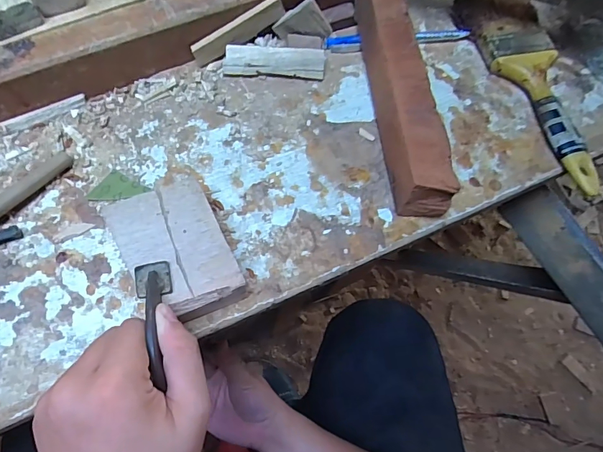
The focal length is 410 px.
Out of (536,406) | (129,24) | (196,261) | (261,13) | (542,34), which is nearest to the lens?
(196,261)

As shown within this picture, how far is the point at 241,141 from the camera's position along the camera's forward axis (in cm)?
35.0

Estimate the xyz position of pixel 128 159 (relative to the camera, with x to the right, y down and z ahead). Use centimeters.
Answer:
(-14.4, -5.5, 33.0)

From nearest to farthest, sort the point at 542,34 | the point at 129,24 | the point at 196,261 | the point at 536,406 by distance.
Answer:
the point at 196,261, the point at 129,24, the point at 542,34, the point at 536,406

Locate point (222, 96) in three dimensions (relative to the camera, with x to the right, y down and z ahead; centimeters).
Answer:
(-7.2, -11.2, 36.8)

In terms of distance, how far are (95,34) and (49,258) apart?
0.180m

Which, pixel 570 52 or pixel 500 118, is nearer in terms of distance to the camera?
pixel 500 118

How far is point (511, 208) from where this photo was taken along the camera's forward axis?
486 millimetres

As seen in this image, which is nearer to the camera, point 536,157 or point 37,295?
point 37,295

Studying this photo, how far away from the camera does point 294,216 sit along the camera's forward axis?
12.82 inches

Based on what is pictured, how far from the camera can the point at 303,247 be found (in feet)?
1.029

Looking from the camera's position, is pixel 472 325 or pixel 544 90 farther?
pixel 472 325

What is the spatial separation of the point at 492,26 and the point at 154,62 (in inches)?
12.13

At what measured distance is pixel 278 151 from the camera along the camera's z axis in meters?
0.351

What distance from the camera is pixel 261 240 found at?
312 mm

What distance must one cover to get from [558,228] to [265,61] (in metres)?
0.336

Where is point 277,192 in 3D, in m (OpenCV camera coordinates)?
(-0.021, -0.026, 0.334)

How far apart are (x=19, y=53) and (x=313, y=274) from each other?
0.281m

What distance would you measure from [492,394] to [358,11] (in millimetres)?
986

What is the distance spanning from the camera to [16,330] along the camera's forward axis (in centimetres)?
25.7

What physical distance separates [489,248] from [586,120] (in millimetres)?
870

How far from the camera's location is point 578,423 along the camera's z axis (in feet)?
3.439

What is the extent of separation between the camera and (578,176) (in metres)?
0.366
